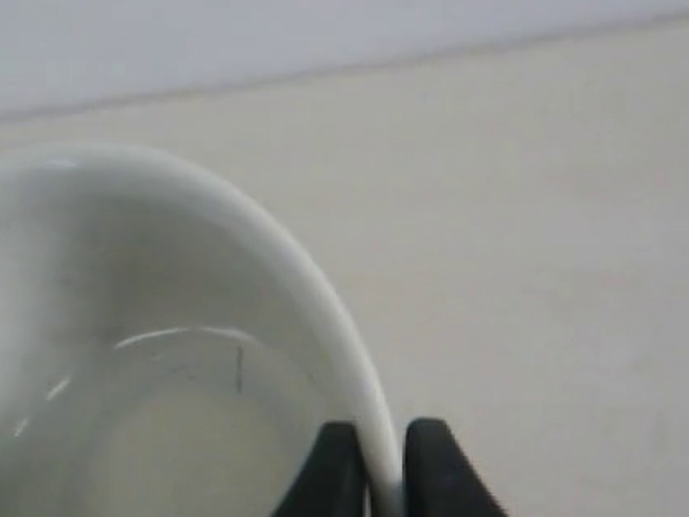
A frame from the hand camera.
true distance the spot at <168, 394> to the white bowl seen at <93, 412>:
15 millimeters
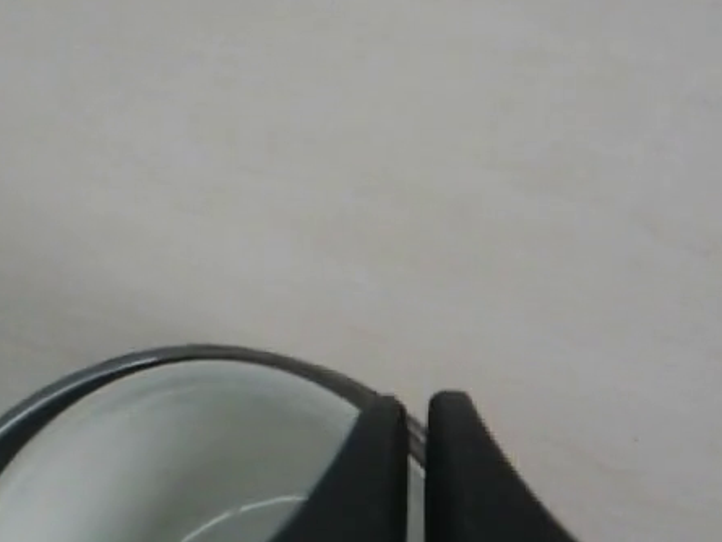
true distance the spot at <664, 177> to the spot at <380, 266>:
90 millimeters
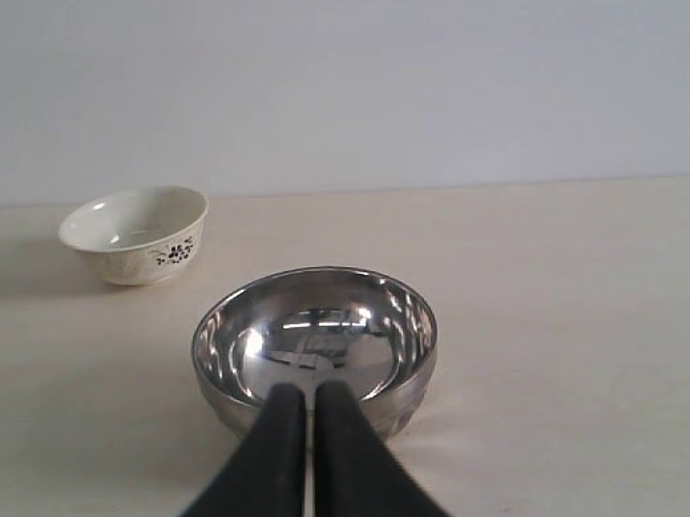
true distance the white bowl seen at <133, 234> to the spot at <59, 380>:
185 millimeters
